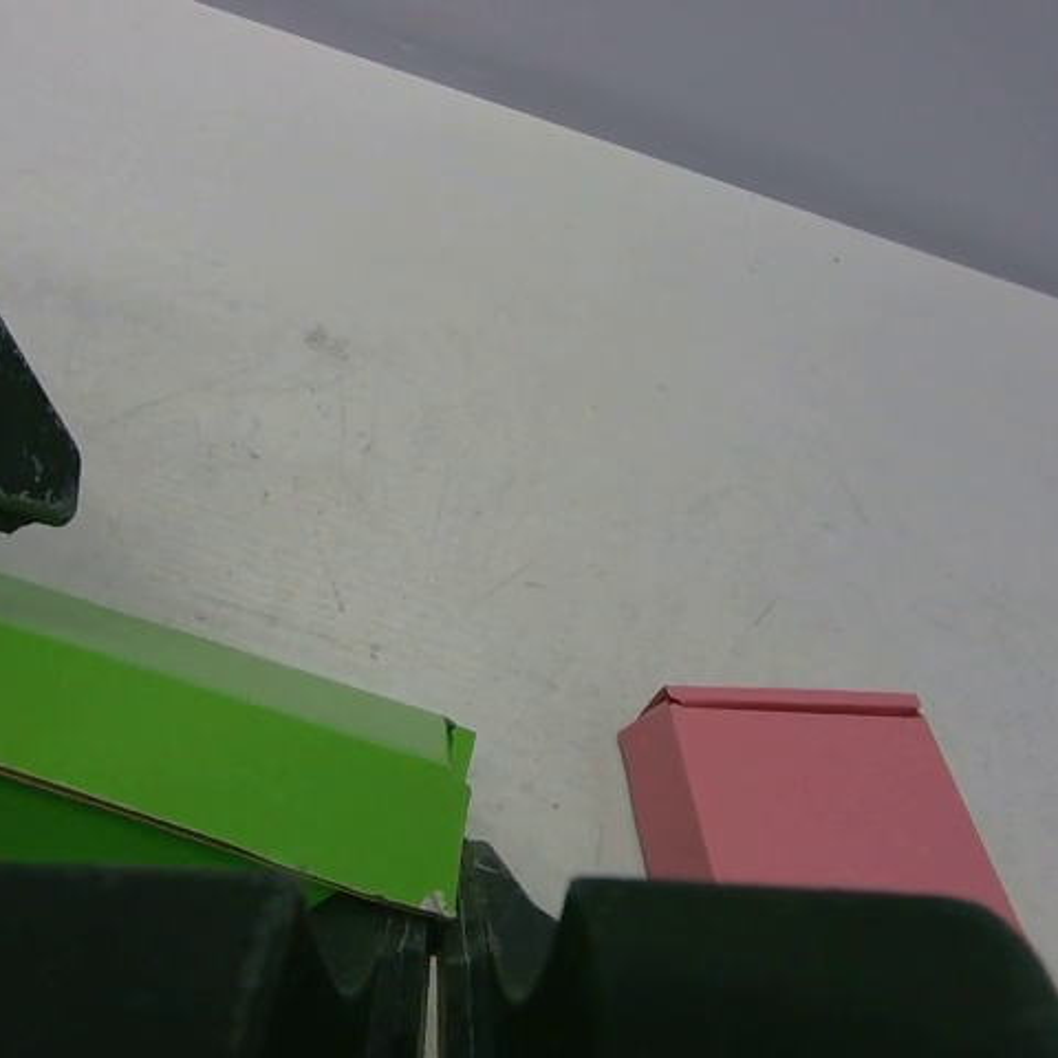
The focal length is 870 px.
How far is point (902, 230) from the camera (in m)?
0.540
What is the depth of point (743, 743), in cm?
21.7
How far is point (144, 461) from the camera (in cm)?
27.0
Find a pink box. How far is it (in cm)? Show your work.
Location: (761, 787)
Endpoints: (627, 765), (968, 811)
Apparent size = √((968 - 627)² + (811 - 765)²) = 344 px
Real size ≈ 8.5 cm
Depth = focal length × real size / apparent size = 870 × 8.5 / 344 = 21.5 cm
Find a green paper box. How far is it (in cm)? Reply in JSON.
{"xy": [3, 717], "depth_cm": 10.4}
